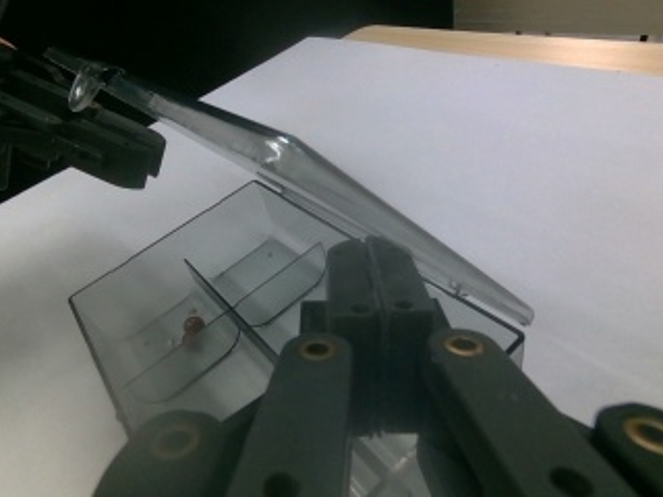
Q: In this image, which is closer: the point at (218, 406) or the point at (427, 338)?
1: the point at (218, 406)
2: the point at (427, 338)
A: 2
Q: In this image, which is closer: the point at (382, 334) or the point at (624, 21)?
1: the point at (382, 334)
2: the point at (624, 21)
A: 1
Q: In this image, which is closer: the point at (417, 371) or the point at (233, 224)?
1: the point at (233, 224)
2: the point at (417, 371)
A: 2
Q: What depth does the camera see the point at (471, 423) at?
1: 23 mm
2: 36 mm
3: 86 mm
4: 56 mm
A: 4
